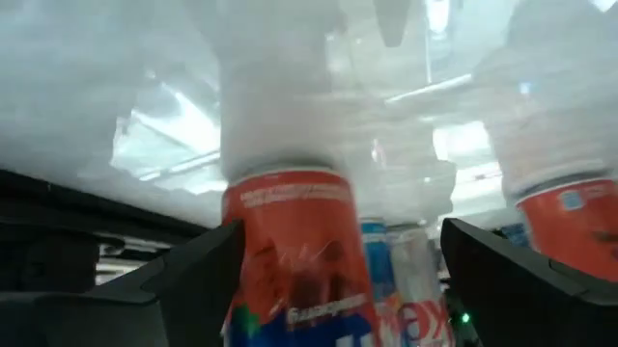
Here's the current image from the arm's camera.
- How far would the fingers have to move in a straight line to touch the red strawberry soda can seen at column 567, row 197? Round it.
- My estimate: 8 in.
